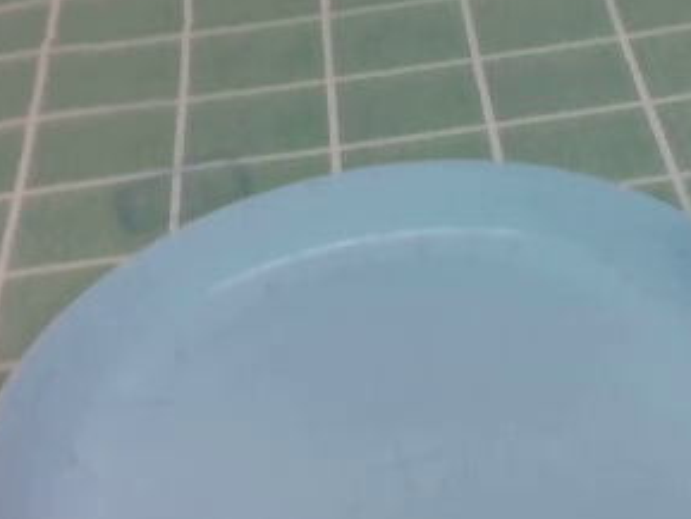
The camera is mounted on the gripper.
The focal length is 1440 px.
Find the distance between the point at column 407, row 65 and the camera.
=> Estimated at 0.459 m.
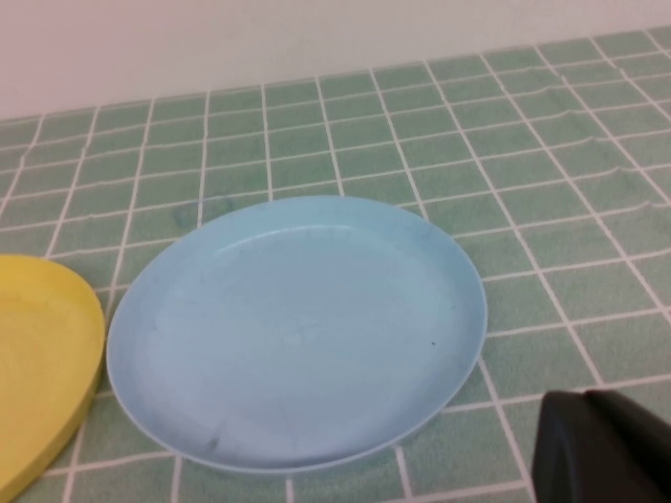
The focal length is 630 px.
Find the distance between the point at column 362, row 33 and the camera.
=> Estimated at 0.514 m.
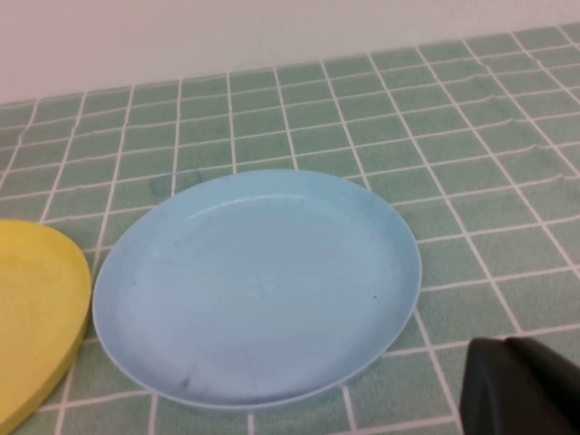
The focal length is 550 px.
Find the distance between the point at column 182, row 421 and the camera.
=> Estimated at 0.274 m.
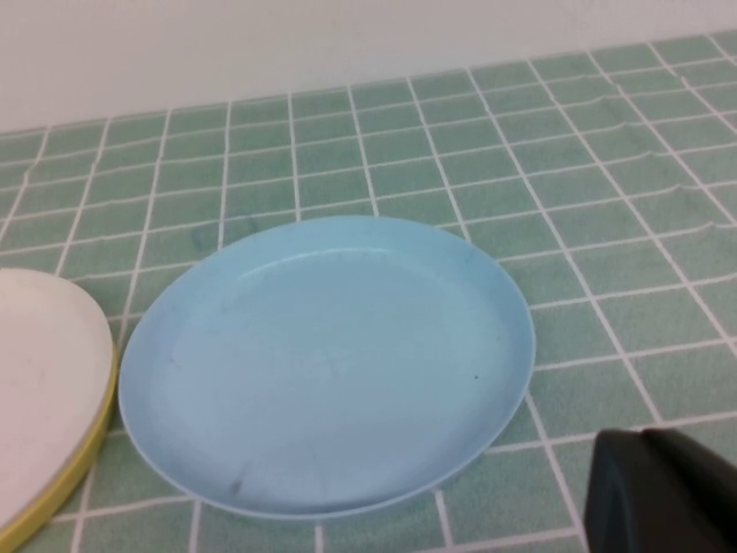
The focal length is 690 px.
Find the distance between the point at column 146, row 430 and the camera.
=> Estimated at 0.304 m.
